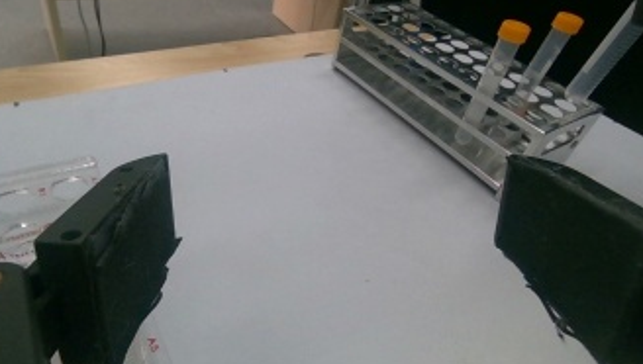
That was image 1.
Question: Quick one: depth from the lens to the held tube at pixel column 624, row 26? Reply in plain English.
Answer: Roughly 28.6 centimeters from the viewpoint.

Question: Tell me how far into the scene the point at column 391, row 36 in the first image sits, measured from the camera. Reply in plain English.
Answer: The depth is 42.2 centimeters.

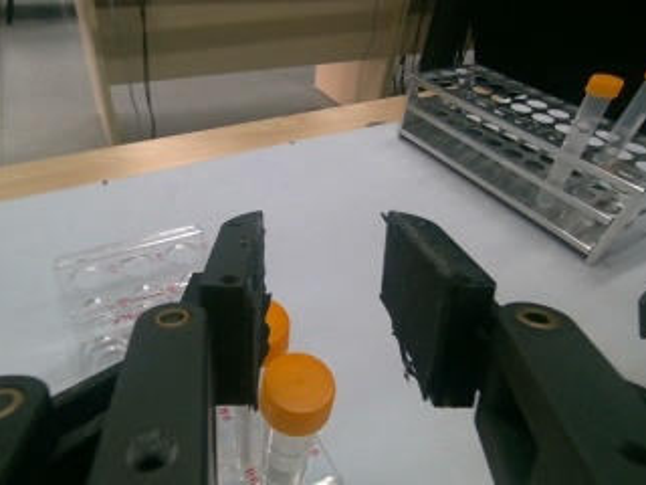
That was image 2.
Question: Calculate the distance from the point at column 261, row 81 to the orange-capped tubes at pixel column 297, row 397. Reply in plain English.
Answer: approx 248.3 centimeters

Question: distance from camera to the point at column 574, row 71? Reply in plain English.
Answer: Looks like 116.3 centimeters.

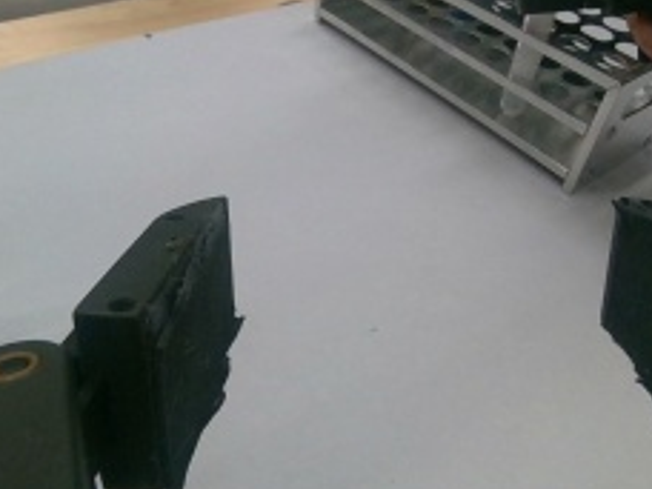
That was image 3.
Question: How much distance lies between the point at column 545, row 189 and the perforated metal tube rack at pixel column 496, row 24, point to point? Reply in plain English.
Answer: That's roughly 9.9 centimeters.

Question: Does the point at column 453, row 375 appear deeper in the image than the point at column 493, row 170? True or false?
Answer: false

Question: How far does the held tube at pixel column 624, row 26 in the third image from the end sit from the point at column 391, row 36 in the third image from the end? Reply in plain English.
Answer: Around 19.1 centimeters.

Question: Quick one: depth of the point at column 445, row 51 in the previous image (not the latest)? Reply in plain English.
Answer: Depth: 149.4 centimeters.

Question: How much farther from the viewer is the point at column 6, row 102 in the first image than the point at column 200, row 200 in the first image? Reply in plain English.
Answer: It's 6.6 centimeters farther away.

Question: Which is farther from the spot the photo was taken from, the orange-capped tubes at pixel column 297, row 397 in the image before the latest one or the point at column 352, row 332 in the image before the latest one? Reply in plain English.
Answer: The point at column 352, row 332 in the image before the latest one.

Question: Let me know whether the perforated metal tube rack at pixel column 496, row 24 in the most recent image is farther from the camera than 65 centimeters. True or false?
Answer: false

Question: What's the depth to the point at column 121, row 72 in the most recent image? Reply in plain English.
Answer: I'd say 39.9 centimeters.

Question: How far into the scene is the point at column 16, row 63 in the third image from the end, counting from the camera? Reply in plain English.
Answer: About 154.9 centimeters.

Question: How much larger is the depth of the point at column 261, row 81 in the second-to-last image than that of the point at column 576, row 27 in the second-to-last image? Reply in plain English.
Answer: Roughly 126.8 centimeters.

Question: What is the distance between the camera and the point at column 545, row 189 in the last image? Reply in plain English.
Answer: 35.3 centimeters, roughly.

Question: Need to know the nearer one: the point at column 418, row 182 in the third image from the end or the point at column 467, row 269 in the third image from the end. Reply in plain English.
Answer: The nearer one is the point at column 467, row 269 in the third image from the end.

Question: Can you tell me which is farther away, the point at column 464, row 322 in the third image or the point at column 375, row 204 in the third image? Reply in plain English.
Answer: The point at column 375, row 204 in the third image lies farther out.

